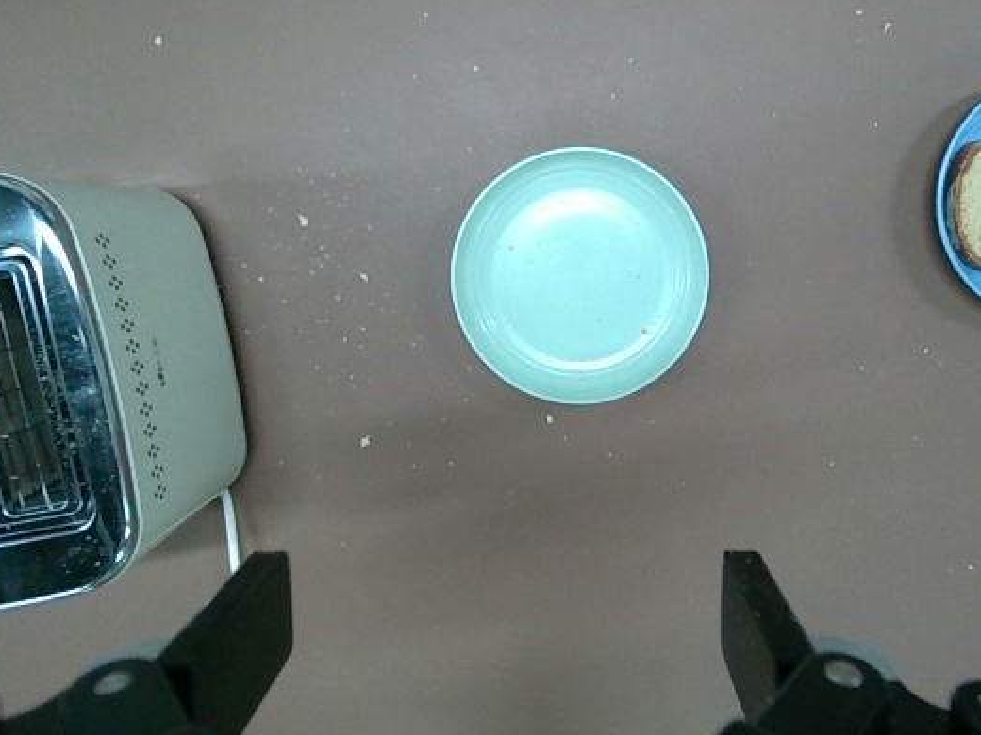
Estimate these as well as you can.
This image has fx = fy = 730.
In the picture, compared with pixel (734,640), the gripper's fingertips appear higher.
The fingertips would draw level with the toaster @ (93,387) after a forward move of 9.6 in.
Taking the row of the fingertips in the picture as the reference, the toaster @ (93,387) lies above it.
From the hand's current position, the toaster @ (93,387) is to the left.
